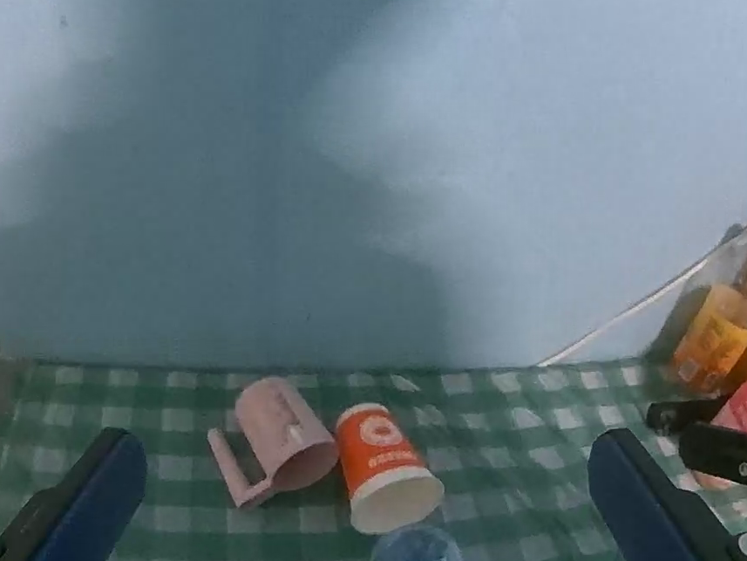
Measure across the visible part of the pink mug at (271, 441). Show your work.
Physical size ≈ 10.8 cm
Opposite edges: (247, 387), (293, 490)
Apparent size = √((293 − 247)² + (490 − 387)²) = 113 px
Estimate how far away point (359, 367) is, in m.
0.612
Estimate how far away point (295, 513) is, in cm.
46.5
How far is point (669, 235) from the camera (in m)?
0.546
